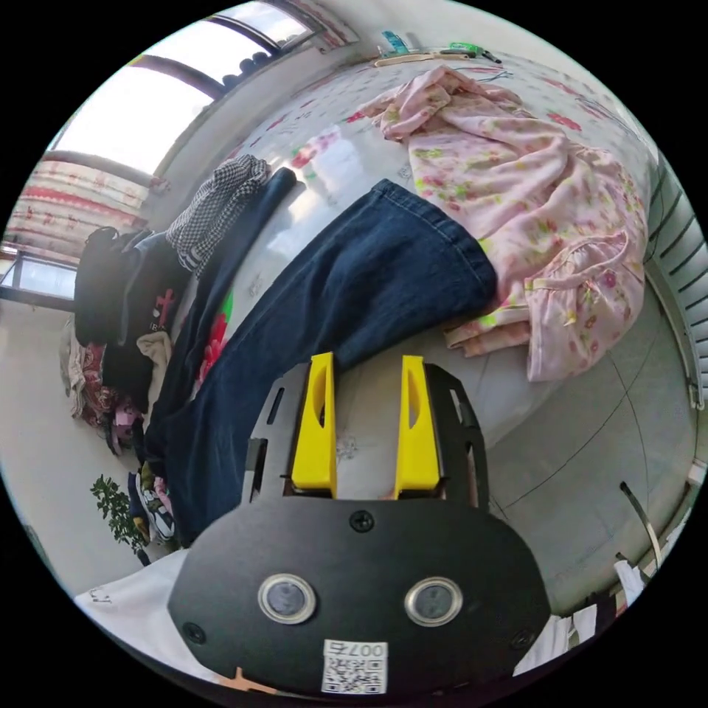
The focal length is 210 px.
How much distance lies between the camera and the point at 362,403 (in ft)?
0.70

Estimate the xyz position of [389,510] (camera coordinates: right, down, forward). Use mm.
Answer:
(9, 39, 47)

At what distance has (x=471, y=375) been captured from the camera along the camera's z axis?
6.59 inches

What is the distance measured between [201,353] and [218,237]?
299 millimetres

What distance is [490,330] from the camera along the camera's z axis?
14.6cm

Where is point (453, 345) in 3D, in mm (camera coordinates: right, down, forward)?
(84, -15, 167)

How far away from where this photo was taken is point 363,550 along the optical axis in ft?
0.13

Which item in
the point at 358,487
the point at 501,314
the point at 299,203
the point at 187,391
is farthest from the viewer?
the point at 187,391

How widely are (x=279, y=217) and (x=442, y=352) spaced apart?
15.29 inches

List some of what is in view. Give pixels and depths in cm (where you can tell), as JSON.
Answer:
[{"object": "pink flowered garment", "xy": [546, 221]}, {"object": "bed", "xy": [472, 383], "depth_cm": 16.7}]

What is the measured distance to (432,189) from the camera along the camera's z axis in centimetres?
17.6

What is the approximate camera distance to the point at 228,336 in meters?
0.35

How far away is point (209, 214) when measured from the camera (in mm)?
356

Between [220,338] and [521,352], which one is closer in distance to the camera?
[521,352]

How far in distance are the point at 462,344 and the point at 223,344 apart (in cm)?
40.2

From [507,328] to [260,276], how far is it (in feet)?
1.20

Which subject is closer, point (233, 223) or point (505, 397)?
point (505, 397)

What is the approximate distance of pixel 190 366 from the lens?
0.42 metres
